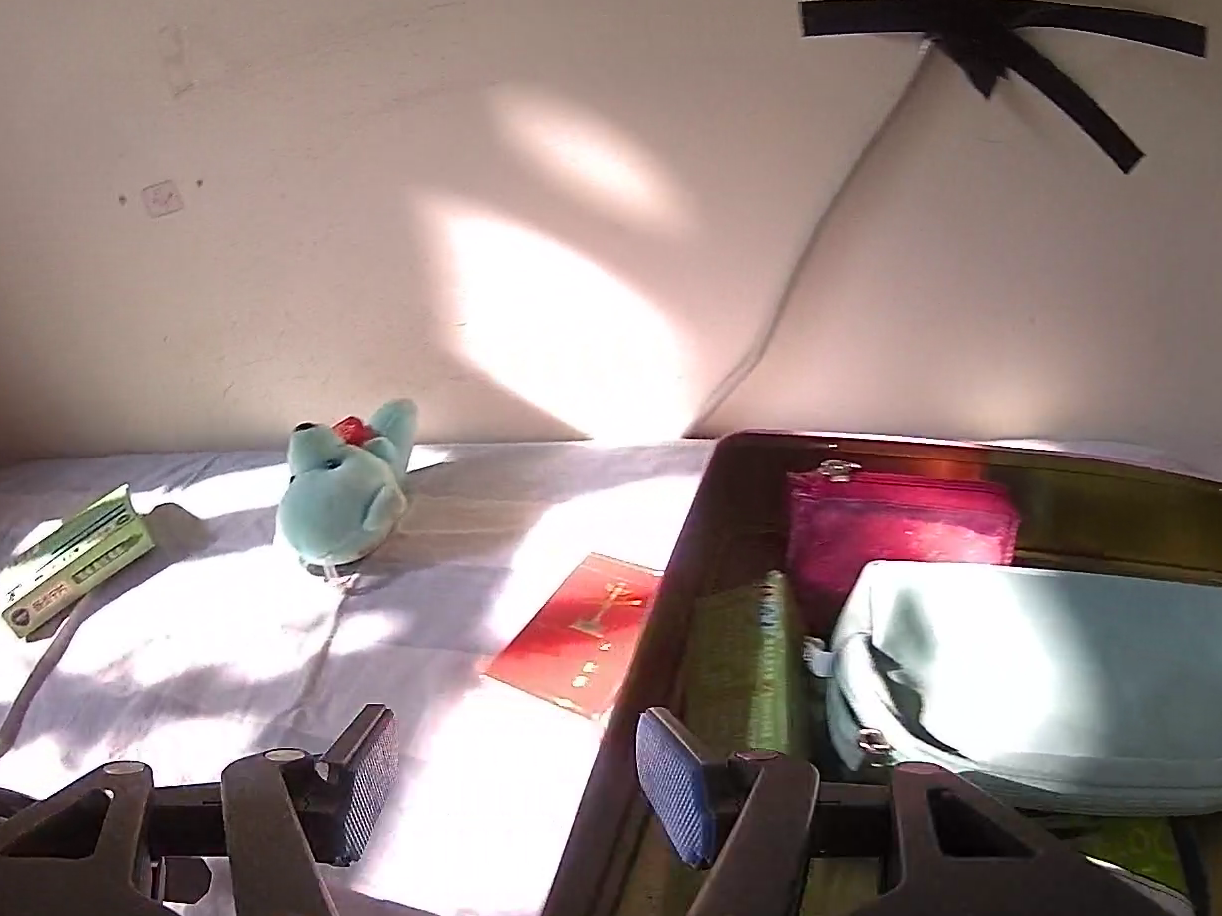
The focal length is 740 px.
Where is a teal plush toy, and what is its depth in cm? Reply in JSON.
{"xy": [341, 499], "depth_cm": 39.2}
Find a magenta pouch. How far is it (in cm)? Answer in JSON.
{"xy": [900, 519], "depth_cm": 26.9}
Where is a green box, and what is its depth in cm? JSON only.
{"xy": [76, 559], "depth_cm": 43.3}
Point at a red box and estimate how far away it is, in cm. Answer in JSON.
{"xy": [581, 629], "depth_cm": 31.6}
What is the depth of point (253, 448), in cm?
57.1
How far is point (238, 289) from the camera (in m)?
0.47
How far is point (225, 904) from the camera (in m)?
0.26
